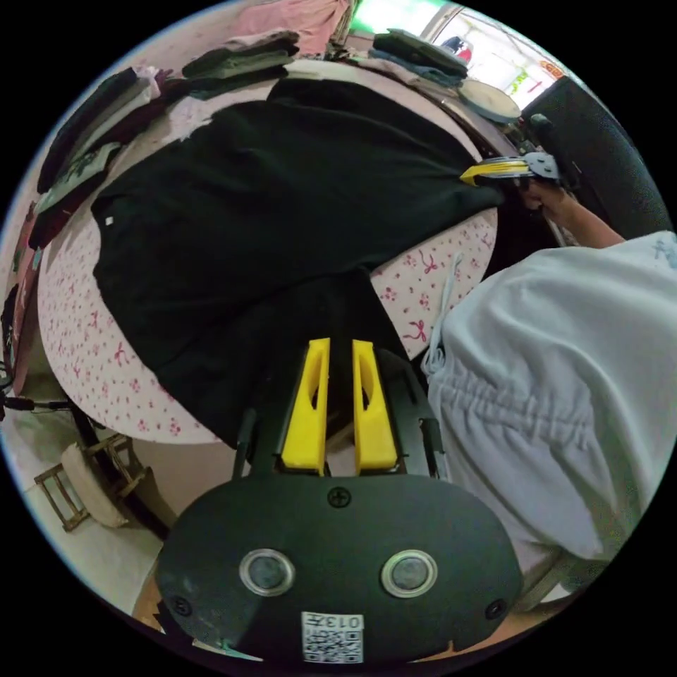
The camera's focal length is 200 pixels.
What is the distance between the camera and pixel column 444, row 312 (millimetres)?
211 millimetres

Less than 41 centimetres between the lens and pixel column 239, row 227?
yes

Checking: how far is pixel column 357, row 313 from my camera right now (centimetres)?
18.6 centimetres

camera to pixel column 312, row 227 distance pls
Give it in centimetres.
18.5 centimetres

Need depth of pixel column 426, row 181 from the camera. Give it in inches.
8.6 inches

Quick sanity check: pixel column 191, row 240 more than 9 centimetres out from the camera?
yes

